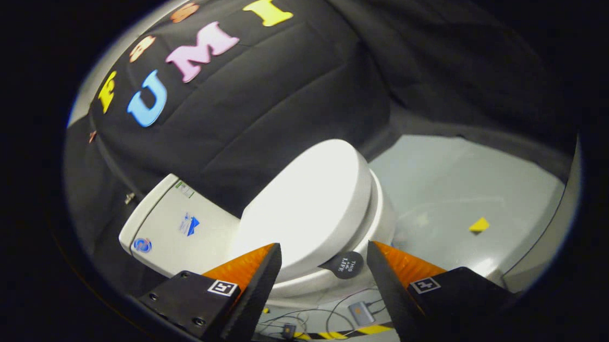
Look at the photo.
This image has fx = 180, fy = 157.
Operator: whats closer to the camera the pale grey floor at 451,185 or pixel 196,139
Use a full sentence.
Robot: In this photo, of the pale grey floor at 451,185 and pixel 196,139, the one closer to the camera is the pale grey floor at 451,185.
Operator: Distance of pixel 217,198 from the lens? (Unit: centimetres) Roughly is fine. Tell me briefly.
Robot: The depth of pixel 217,198 is 96cm.
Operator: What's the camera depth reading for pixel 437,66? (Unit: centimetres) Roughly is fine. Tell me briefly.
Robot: Pixel 437,66 sits 46cm from the camera.
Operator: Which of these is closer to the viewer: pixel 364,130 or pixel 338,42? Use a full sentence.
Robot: Of pixel 364,130 and pixel 338,42, the camera is closer to pixel 338,42.
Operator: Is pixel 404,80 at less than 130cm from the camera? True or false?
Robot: true
